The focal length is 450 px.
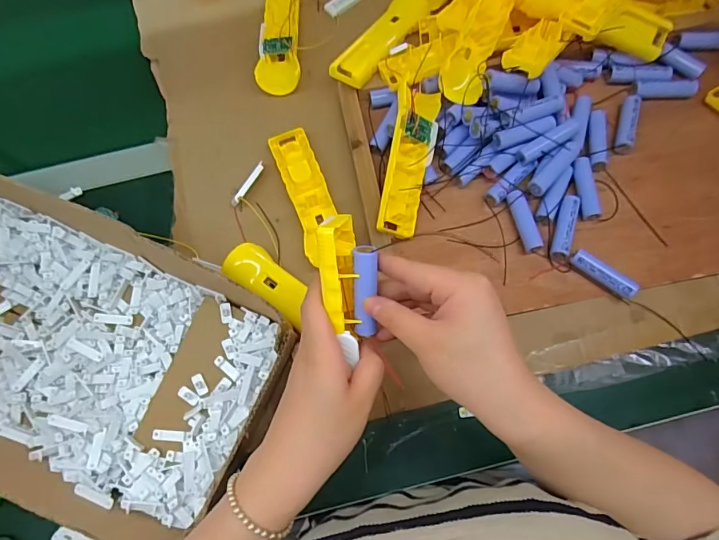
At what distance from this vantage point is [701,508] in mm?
301

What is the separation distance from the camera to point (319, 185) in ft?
1.635

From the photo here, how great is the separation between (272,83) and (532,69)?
28.5cm

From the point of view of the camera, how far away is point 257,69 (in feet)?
1.761

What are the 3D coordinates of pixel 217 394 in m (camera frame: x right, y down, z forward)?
(-0.135, 0.120, 0.427)

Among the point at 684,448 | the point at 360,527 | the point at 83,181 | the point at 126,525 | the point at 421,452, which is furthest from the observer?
the point at 684,448

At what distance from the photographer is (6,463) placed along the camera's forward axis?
39.2cm

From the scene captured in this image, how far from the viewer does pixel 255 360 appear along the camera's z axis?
1.410 feet

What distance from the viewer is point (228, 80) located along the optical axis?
1.854 feet

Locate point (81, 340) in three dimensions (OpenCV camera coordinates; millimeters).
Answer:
(-283, 72, 460)

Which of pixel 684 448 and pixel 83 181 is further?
pixel 684 448

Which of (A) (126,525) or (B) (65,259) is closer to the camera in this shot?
(A) (126,525)

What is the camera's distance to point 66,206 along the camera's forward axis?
47.8cm

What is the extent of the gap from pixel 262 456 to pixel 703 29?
674 mm

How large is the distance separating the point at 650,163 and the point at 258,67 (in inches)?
17.56

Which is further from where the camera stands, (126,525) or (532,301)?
(532,301)

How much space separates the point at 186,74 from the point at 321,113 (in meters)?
0.177

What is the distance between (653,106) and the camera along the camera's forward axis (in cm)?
50.7

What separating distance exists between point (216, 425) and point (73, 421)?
0.143 meters

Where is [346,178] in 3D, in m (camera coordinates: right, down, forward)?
(-0.014, -0.102, 0.520)

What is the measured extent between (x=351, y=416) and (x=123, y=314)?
11.73 inches

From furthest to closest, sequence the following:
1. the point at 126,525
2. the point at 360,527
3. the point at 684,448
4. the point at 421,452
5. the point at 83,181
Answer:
the point at 684,448, the point at 83,181, the point at 421,452, the point at 126,525, the point at 360,527

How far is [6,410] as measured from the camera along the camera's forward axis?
1.457 feet
